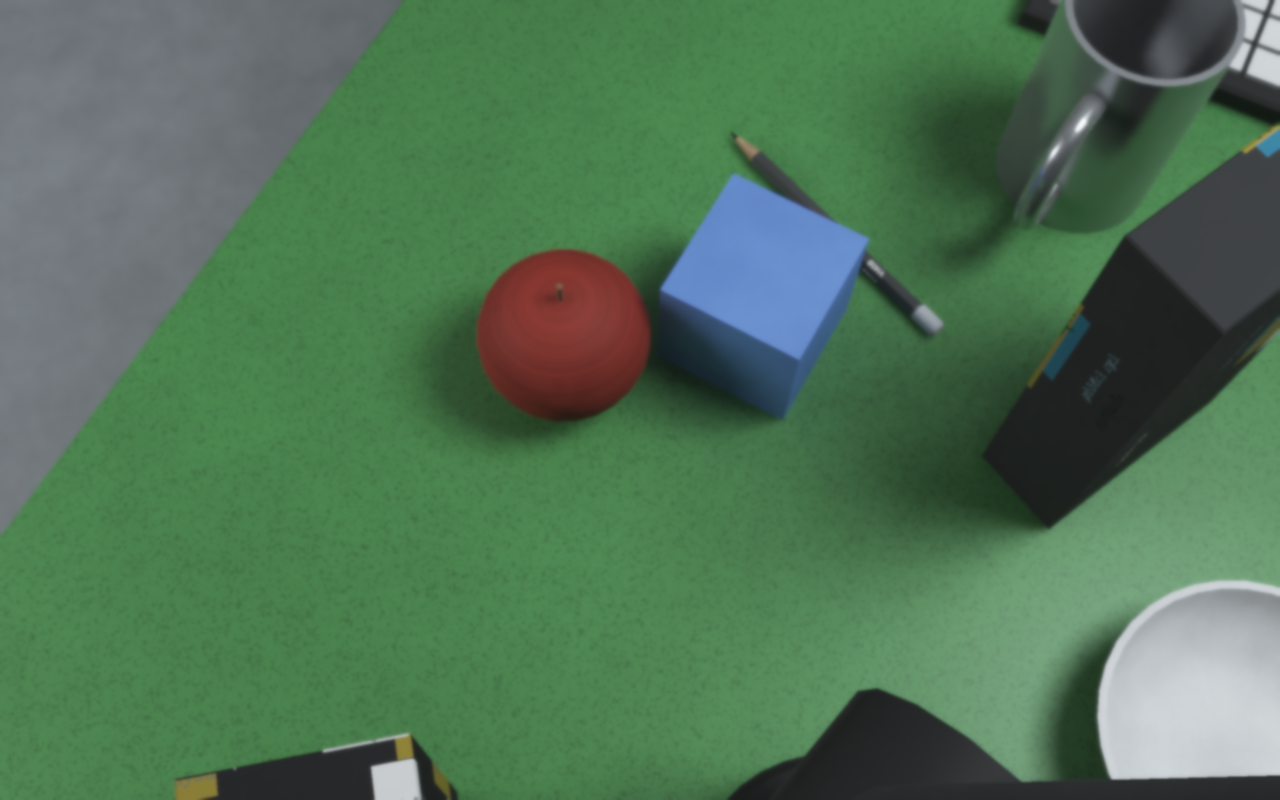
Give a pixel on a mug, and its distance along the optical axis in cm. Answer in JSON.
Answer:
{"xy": [1111, 106], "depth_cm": 54.8}

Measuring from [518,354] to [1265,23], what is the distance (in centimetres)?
39.3

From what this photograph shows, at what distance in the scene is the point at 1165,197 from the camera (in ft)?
2.097

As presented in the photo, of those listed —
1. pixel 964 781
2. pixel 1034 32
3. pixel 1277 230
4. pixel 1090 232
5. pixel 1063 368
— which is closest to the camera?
pixel 964 781

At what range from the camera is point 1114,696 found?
0.532 m

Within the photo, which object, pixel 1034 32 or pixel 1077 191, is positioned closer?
pixel 1077 191

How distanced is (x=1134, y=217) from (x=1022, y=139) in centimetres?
7.1

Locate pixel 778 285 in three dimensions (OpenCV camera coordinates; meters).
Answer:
(0.054, -0.045, 0.551)

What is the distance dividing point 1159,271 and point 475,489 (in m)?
0.286

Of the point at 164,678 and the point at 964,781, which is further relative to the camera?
the point at 164,678

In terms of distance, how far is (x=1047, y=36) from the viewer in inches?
22.43

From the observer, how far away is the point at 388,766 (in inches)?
16.25

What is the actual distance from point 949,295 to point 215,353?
31.9cm

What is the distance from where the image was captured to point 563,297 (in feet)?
1.779

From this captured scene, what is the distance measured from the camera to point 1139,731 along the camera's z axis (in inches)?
21.21

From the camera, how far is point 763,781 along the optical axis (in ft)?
1.648

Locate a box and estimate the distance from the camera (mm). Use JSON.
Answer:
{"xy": [1151, 337], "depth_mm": 438}

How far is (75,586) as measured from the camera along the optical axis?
1.849ft

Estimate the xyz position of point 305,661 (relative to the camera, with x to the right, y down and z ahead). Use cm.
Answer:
(-13.1, 10.3, 55.3)
